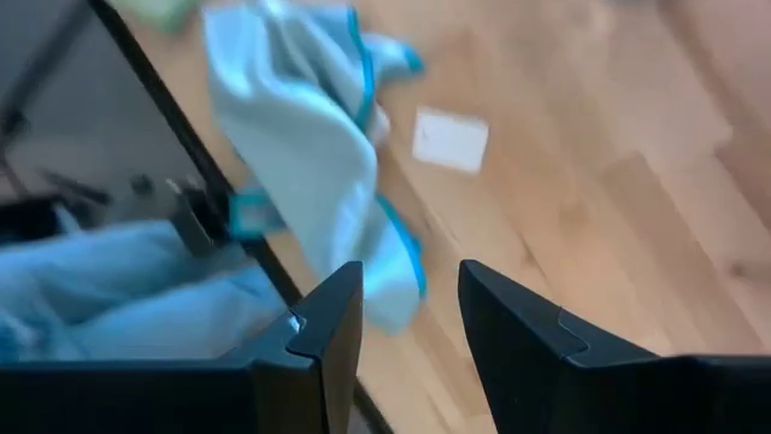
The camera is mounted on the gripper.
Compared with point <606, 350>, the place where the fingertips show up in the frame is higher.
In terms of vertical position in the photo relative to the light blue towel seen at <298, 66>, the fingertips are further down.
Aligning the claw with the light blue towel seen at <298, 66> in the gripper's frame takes 6.9 centimetres to the left and 5.6 centimetres up.
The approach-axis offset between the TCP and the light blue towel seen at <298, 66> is 18.3 centimetres.
